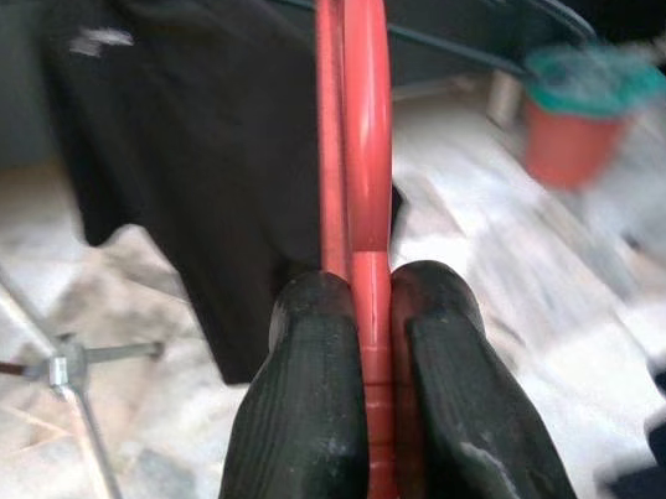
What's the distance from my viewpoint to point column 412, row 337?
7.0 cm
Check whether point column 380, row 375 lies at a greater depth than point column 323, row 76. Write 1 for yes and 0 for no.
0
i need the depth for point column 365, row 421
6.1 cm
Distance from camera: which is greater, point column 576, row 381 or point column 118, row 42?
point column 576, row 381
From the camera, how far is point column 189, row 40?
34.1 cm
